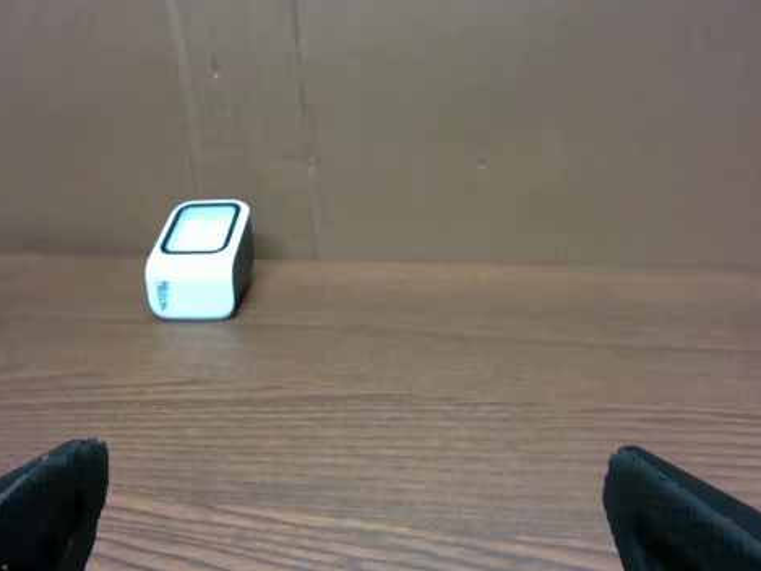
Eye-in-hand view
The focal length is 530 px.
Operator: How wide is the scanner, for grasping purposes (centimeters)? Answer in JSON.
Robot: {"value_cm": 10.9}
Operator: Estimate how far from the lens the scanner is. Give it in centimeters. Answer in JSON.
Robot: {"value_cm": 50.9}
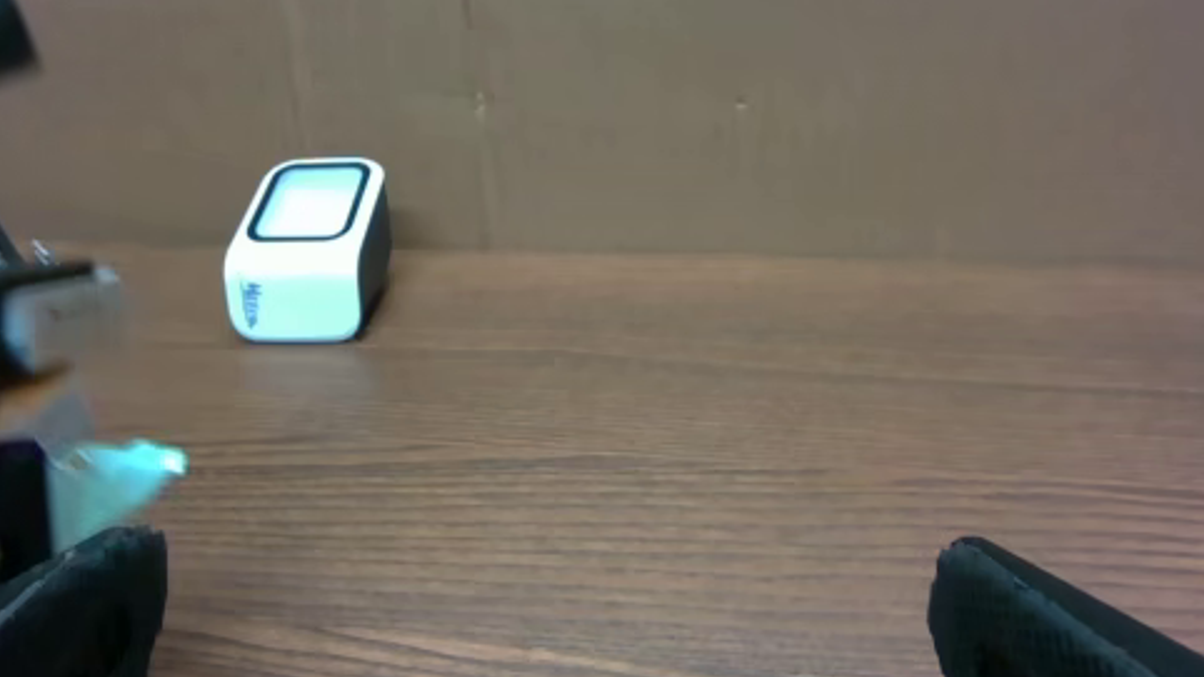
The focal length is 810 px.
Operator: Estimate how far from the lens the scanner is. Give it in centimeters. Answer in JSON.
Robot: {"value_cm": 51.5}
